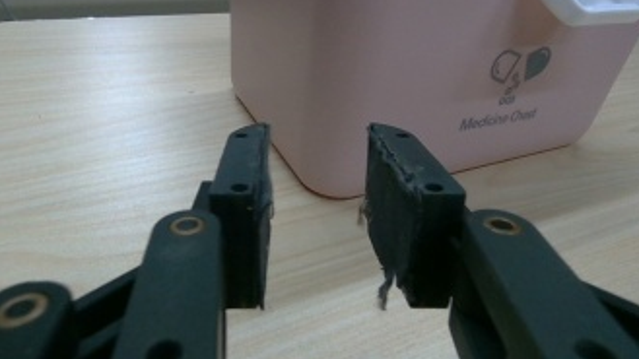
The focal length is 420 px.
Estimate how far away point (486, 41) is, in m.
0.183
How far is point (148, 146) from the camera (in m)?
0.232
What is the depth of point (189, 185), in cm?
20.6
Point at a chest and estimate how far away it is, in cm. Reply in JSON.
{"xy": [399, 32], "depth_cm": 16.3}
